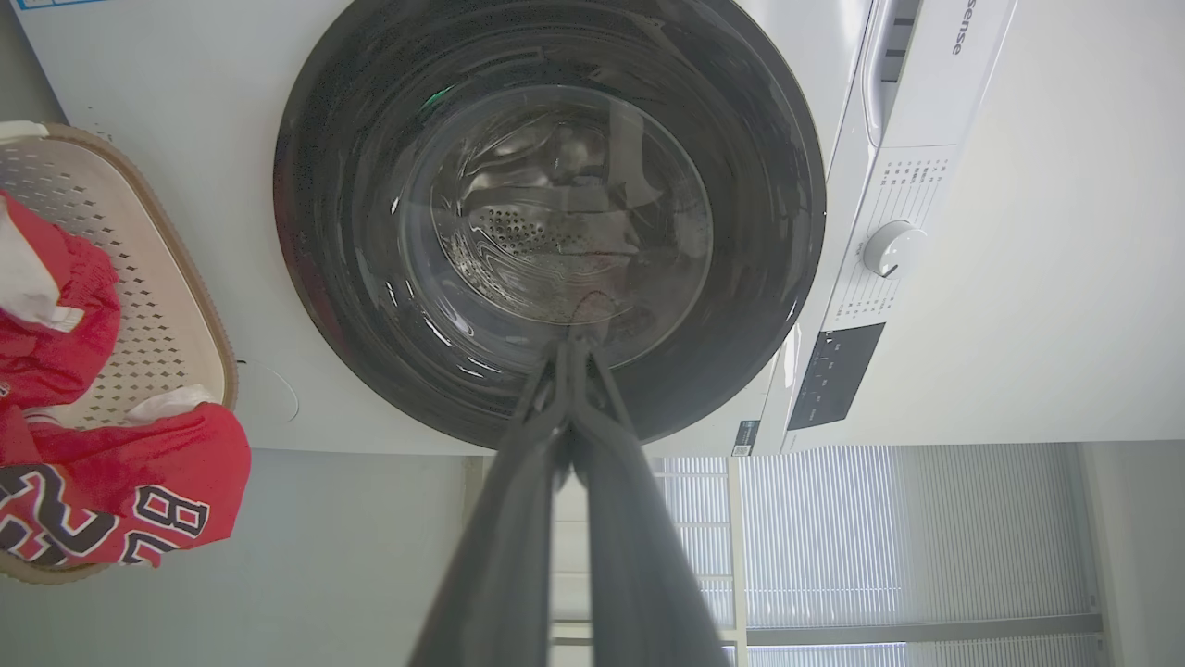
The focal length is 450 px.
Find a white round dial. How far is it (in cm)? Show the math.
Pixel: (893, 250)
Edges: (877, 274), (906, 220)
Span in pixels = √((906 − 877)² + (274 − 220)²) = 61 px
Real span ≈ 5.8 cm
Depth = focal length × real span ÷ span in pixels = 450 × 5.8 ÷ 61 = 42.8 cm
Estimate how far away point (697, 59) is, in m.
0.335
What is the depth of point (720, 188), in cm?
40.2
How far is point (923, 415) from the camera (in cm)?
60.9
